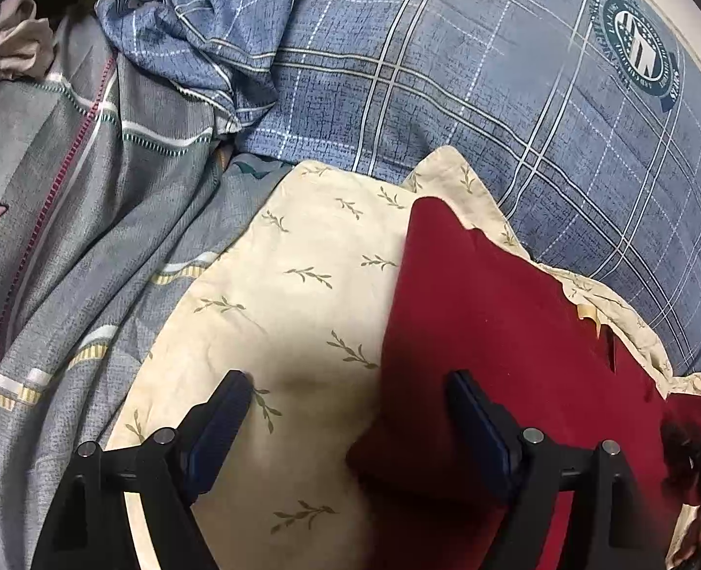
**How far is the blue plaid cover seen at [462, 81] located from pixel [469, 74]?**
1.0 cm

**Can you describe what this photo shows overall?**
Two black gripper fingers reach in from the bottom toward a dark red piece of cloth lying on cream fabric with a small leafy sprig print. Behind it is a blue plaid fabric with a round emblem at the upper right, and a grey striped cloth lies crumpled on the left.

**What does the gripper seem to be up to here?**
Handling a piece of cloth, perhaps folding it

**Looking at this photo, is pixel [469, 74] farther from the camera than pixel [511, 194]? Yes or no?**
no

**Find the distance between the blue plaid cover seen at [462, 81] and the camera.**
20.0 cm

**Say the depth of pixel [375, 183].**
24.0 cm

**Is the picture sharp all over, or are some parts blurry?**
Most of it is fairly clear, but the lower right area looks soft and blurry.

